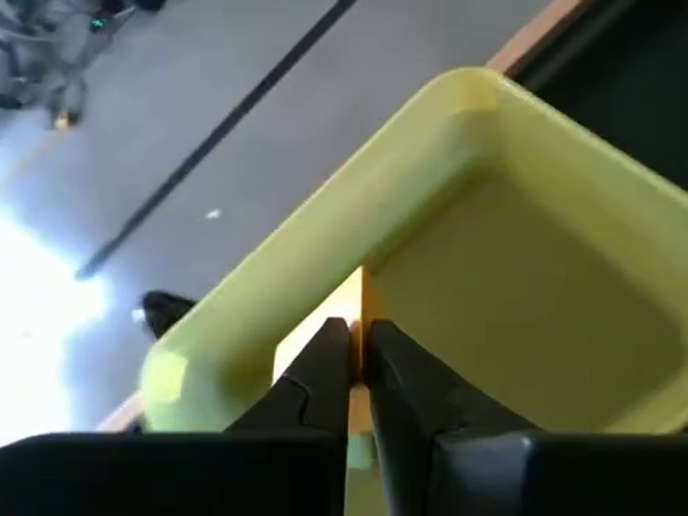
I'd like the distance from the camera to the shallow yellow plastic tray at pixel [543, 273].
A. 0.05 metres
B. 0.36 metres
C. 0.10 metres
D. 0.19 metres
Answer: D. 0.19 metres
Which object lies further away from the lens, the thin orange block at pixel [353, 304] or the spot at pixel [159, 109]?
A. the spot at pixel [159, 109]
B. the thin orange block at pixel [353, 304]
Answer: A. the spot at pixel [159, 109]
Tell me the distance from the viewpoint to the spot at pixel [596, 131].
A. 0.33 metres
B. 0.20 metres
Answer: B. 0.20 metres
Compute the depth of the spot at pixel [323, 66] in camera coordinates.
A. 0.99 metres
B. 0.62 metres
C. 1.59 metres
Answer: C. 1.59 metres
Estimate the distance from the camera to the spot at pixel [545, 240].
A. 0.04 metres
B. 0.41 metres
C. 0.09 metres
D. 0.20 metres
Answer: D. 0.20 metres
